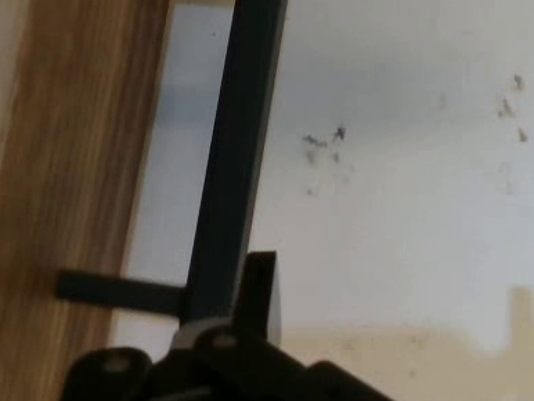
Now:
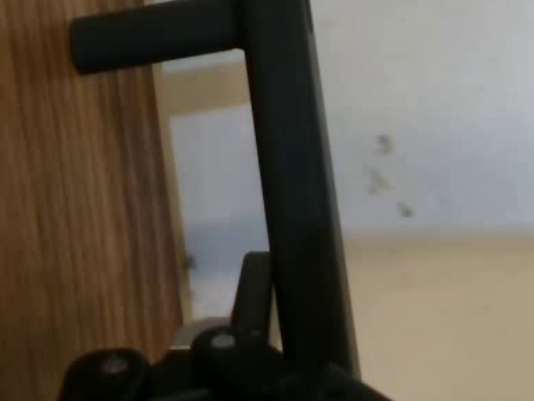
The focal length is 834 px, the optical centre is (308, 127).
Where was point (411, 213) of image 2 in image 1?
[525, 138]
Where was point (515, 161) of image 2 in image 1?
out of view
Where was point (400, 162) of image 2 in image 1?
[526, 98]
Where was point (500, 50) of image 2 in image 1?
out of view
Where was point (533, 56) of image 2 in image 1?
out of view
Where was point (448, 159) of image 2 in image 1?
out of view
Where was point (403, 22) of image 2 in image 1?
out of view
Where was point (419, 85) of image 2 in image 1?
out of view
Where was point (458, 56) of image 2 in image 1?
out of view
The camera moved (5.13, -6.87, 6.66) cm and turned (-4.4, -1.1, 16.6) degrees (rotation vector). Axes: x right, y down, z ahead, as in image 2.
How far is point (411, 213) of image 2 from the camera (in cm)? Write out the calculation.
Same point in image 1: (525, 138)
Lens distortion: small
Without the rotation = (525, 138) rotated by (4.4, 1.1, -16.6) degrees = (528, 9)
Disparity in y = 9 − 213 = -204 px
Pixels from centre = 9 − 127 = -118 px
Depth = (focal length × move down − pixels from centre × move ahead) / disparity = (834 × (-6.87) − (-118) × 6.66) / (-204) = (-5729.58 − (-785.88)) / (-204) = -4943.7 / (-204) = 24.2 cm
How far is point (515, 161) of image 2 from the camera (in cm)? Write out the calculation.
Same point in image 1: out of view, so can't triangulate
Depth ≈ 23.8 cm
